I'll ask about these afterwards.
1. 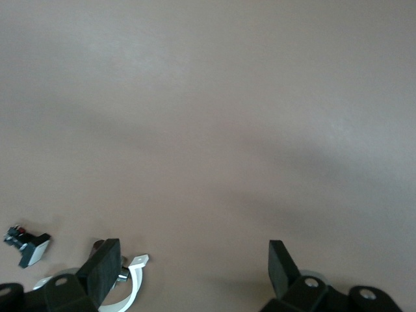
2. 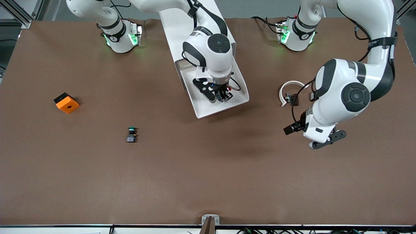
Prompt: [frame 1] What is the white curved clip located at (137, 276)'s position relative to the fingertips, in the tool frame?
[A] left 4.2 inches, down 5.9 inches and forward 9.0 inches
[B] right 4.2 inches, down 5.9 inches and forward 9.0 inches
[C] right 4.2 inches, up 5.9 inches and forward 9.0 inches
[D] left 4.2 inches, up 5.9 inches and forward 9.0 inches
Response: [A] left 4.2 inches, down 5.9 inches and forward 9.0 inches

